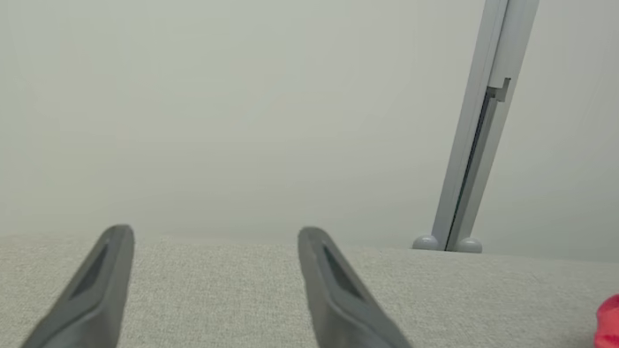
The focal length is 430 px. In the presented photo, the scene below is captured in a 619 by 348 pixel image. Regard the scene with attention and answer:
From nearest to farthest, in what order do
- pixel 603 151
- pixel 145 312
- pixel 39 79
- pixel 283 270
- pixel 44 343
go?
1. pixel 44 343
2. pixel 145 312
3. pixel 283 270
4. pixel 39 79
5. pixel 603 151

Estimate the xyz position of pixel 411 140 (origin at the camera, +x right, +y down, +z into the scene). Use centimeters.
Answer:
(15.6, -4.9, 72.2)

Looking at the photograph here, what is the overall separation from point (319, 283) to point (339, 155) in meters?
0.639

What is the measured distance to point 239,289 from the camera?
0.360m

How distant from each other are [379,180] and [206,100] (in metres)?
0.310

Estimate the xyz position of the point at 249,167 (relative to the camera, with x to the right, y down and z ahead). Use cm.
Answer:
(-10.1, -1.0, 72.3)

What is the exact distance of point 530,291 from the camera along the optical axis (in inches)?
15.98

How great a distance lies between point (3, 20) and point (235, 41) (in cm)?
37.1

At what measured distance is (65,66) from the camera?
2.132 ft

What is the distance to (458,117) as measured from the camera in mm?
715

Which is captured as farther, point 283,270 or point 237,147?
point 237,147

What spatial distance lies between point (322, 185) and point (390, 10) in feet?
0.911

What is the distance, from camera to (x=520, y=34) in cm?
68.2

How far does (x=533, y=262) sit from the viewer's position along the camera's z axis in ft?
1.548

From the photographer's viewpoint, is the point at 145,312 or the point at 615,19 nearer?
the point at 145,312

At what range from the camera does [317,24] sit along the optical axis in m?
0.655

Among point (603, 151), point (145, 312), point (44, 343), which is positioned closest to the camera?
point (44, 343)

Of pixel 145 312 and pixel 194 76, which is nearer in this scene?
pixel 145 312

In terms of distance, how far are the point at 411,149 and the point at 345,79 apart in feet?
0.510

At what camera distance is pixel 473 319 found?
35.1cm

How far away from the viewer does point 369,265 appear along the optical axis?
42.9 cm

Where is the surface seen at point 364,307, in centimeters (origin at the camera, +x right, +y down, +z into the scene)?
(1.0, 2.5, 8.0)

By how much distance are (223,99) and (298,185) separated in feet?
0.622
